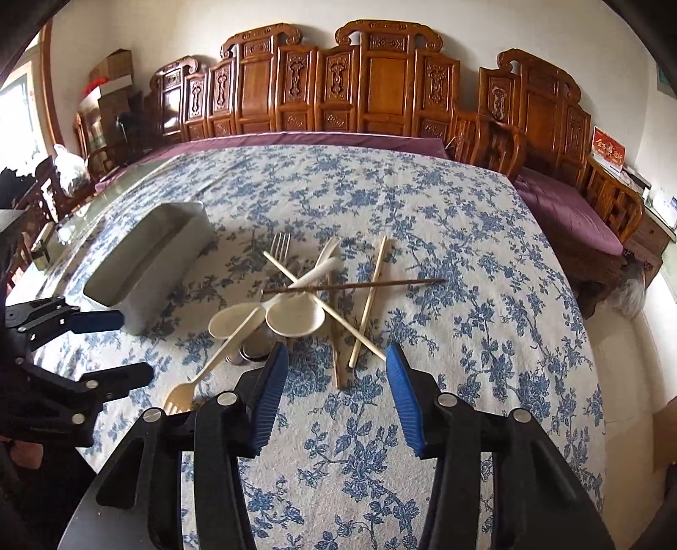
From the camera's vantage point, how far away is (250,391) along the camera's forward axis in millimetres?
83

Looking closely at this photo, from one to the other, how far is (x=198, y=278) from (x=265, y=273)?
9.4cm

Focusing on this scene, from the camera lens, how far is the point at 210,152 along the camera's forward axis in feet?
2.272

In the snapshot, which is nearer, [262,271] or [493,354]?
[493,354]

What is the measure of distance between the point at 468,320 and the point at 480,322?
0.053 feet

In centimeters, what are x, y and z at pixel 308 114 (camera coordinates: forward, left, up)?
(112.6, 14.7, 88.2)

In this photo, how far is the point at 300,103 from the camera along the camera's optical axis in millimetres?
1097

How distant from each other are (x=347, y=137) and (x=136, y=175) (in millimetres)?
890

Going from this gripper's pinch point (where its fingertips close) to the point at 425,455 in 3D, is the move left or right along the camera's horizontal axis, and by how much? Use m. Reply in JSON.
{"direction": "right", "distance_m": 0.025}

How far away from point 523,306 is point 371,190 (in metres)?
0.321

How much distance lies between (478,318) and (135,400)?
381 mm

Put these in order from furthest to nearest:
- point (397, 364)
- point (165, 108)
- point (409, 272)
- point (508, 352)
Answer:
point (165, 108) → point (409, 272) → point (508, 352) → point (397, 364)

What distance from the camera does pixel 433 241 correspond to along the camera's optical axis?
1.139 feet

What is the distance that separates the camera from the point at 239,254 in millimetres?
336

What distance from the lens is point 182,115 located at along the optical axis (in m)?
1.235

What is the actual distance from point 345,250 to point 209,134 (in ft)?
5.036

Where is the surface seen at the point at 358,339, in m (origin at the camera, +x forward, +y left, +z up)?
(0.242, -0.020, -0.051)

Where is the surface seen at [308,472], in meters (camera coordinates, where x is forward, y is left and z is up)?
(0.164, 0.022, -0.145)

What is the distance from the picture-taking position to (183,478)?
0.483ft

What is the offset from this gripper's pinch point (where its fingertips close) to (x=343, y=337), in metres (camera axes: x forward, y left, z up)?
(0.120, -0.005, -0.014)

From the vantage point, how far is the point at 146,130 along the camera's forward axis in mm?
1316

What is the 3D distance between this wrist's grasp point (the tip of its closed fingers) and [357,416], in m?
0.100

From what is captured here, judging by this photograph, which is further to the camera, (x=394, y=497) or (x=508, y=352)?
(x=508, y=352)

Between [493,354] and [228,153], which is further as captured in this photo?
[228,153]

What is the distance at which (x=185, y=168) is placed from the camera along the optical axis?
614 millimetres

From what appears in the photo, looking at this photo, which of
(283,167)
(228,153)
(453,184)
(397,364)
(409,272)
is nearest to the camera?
(397,364)

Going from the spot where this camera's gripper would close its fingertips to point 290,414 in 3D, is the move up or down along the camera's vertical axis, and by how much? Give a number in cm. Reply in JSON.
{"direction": "down", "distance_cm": 7.2}
